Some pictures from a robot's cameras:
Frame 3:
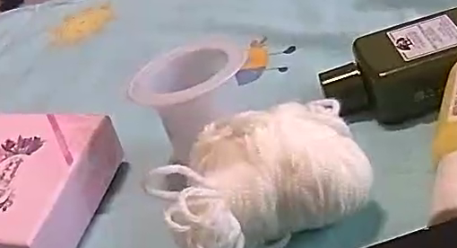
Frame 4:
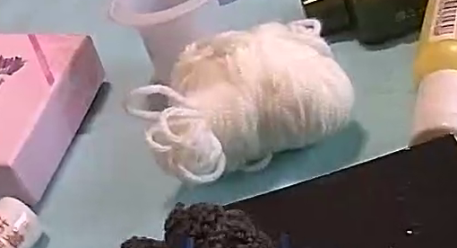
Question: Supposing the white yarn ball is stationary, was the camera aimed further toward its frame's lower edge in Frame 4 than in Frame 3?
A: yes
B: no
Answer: A

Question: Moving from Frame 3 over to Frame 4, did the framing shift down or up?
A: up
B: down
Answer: B

